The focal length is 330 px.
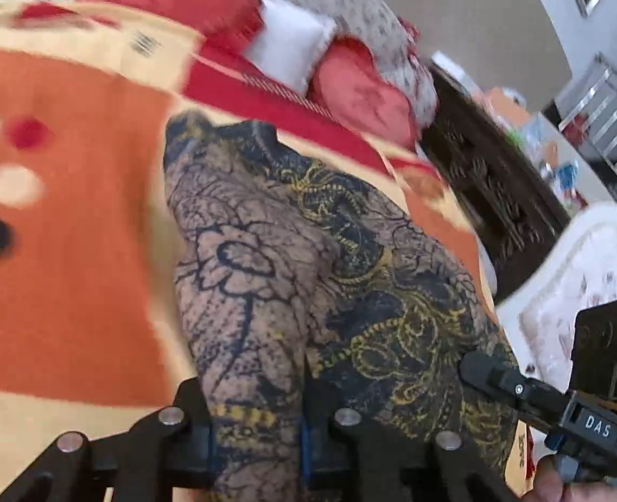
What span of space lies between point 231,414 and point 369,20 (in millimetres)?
1105

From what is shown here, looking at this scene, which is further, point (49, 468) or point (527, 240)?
point (527, 240)

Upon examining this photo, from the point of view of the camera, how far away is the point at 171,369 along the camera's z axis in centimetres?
16.8

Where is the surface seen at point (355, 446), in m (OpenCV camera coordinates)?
(0.013, 0.046, 0.069)

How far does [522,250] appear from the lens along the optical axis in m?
0.994

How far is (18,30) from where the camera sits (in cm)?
19.0

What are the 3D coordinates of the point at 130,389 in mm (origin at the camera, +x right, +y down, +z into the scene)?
(-93, 74, 149)

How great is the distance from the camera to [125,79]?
9.69 inches

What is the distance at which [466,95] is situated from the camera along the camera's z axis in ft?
3.932

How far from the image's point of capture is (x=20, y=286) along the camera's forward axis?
0.137 metres

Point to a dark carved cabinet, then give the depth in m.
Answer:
(485, 178), 1.152 m

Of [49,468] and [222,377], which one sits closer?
[49,468]

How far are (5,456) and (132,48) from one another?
376 millimetres

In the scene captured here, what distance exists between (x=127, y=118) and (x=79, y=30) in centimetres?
16.3

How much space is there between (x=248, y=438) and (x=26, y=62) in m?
0.340

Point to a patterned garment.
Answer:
[322,275]

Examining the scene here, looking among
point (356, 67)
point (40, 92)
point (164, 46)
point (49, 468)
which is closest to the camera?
point (49, 468)

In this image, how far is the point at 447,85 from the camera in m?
1.254

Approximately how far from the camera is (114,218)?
0.619ft

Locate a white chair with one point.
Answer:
(594, 275)
